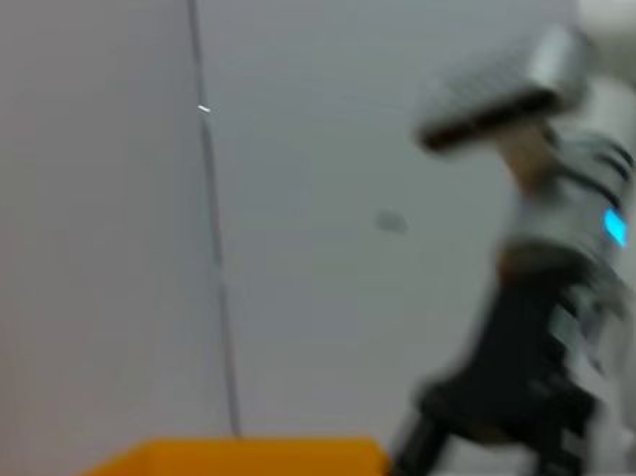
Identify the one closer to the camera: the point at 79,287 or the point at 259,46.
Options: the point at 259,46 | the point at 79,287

the point at 79,287

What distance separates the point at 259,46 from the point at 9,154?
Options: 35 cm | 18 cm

35 cm

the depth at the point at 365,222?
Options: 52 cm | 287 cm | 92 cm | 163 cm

92 cm

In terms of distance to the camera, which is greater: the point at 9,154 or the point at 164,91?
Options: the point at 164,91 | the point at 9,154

the point at 164,91

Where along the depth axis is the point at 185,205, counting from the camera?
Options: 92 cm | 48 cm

92 cm

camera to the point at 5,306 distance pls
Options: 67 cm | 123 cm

67 cm

